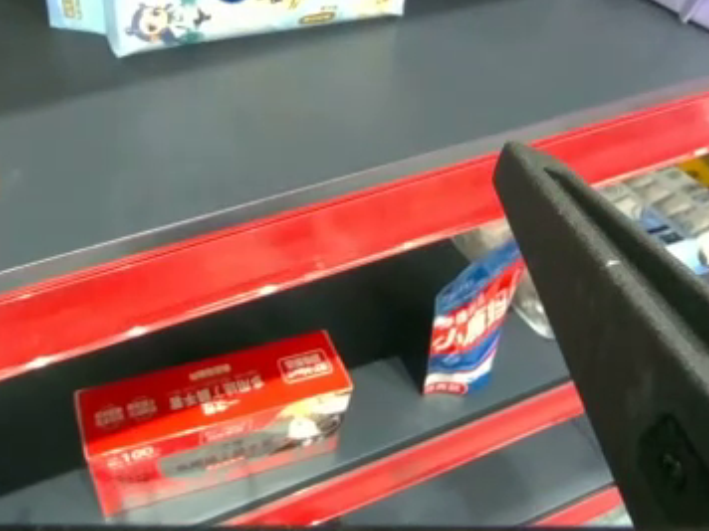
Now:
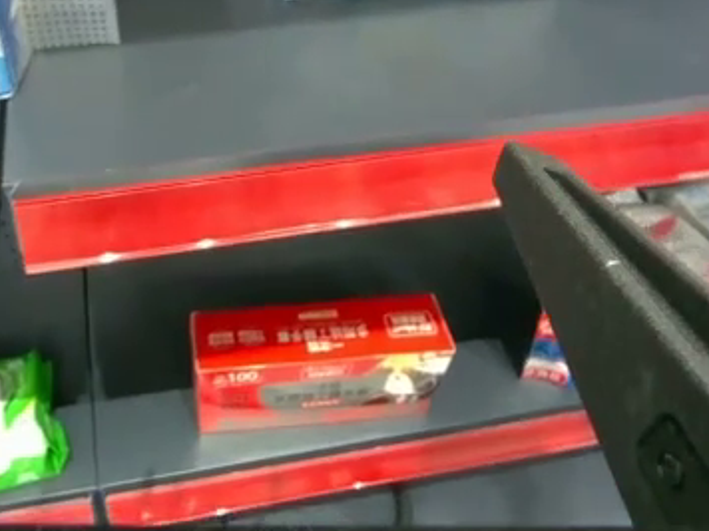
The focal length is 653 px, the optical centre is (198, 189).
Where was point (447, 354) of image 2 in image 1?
[345, 392]
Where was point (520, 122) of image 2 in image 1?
[369, 175]
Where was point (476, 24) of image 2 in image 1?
[319, 65]
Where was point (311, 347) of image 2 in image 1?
[206, 408]
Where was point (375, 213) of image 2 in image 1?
[230, 296]
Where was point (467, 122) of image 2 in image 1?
[314, 183]
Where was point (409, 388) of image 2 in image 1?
[313, 431]
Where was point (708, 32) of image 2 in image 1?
[540, 50]
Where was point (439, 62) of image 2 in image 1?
[282, 114]
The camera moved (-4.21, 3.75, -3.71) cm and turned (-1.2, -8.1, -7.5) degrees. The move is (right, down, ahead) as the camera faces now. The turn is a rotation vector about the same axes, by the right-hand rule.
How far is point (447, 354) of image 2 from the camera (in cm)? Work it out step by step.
In image 1: (345, 392)
Lens distortion: small
Corrected for the turn = (345, 392) rotated by (1.2, 8.1, 7.5) degrees = (416, 409)
Disparity in y = 409 - 354 = 55 px
Pixels from centre = 409 - 189 = 220 px
Depth = (focal length × move down - pixels from centre × move ahead) / disparity = (653 × 3.75 - 220 × (-3.71)) / 55 = (2448.75 - (-816.2)) / 55 = 3264.95 / 55 = 59.4 cm
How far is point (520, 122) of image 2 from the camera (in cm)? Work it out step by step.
In image 1: (369, 175)
Lens distortion: small
Corrected for the turn = (369, 175) rotated by (1.2, 8.1, 7.5) degrees = (473, 190)
Disparity in y = 190 - 122 = 68 px
Pixels from centre = 190 - 189 = 1 px
Depth = (focal length × move down - pixels from centre × move ahead) / disparity = (653 × 3.75 - 1 × (-3.71)) / 68 = (2448.75 - (-3.71)) / 68 = 2452.46 / 68 = 36.1 cm
